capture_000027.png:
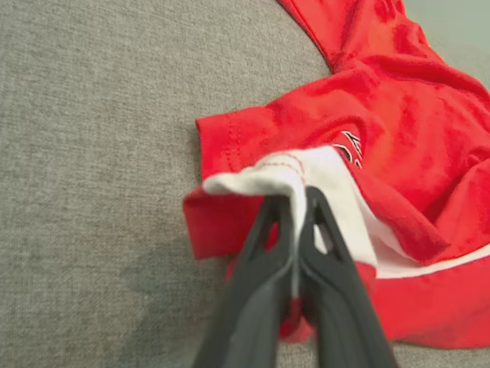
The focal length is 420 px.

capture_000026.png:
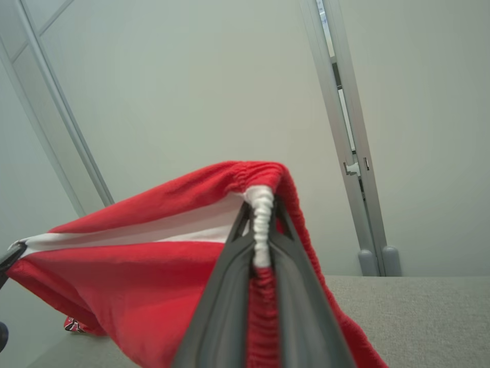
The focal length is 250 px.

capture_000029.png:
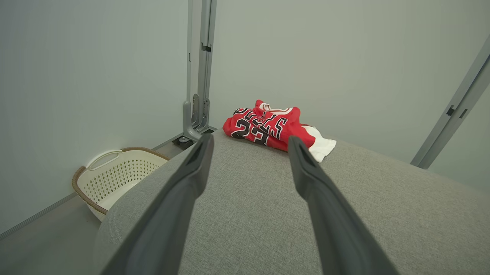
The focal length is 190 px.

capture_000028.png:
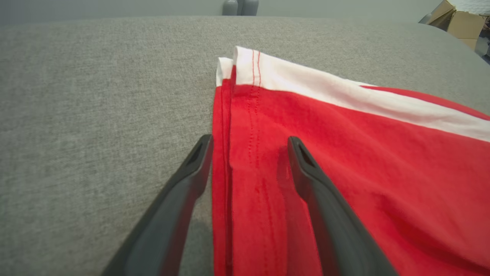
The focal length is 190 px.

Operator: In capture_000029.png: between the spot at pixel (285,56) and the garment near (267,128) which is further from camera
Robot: The spot at pixel (285,56)
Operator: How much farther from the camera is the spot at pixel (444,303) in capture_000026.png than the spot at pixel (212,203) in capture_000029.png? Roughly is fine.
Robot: 5 centimeters
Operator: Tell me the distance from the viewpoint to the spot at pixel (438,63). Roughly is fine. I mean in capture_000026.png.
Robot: 45 centimeters
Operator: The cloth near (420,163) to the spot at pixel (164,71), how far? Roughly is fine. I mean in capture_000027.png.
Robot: 14 centimeters
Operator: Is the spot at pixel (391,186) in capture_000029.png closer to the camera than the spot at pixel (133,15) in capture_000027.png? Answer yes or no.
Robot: No
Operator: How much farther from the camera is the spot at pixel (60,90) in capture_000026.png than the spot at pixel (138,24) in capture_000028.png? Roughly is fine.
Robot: 74 centimeters
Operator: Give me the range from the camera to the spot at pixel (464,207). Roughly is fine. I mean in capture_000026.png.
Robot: 52 centimeters
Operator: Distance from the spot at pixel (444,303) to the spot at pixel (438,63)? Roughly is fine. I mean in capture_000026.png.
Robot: 42 centimeters
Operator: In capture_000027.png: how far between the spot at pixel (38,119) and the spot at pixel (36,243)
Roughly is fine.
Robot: 4 centimeters
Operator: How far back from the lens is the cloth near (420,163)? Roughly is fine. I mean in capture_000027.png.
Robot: 21 centimeters
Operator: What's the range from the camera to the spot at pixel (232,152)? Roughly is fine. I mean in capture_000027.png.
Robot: 17 centimeters
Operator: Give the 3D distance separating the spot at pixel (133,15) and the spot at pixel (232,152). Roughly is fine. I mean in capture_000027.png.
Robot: 7 centimeters
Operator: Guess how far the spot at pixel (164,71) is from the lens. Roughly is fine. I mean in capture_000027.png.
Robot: 17 centimeters
